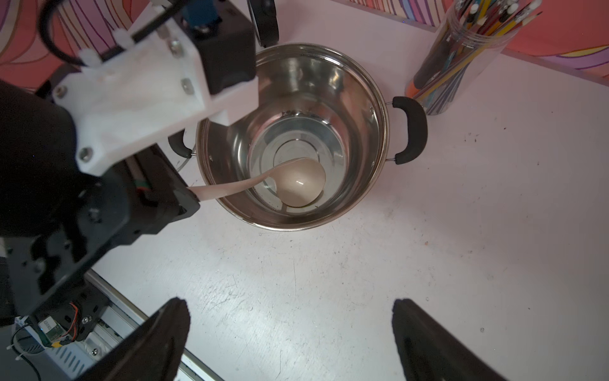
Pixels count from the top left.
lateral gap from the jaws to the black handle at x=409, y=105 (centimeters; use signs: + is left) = -14.5
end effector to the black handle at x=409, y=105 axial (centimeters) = 22.8
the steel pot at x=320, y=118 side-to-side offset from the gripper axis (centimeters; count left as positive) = -4.6
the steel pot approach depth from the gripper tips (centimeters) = 36.1
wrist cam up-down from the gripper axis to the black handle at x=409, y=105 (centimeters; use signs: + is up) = 5.7
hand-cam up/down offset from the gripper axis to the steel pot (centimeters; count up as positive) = 2.1
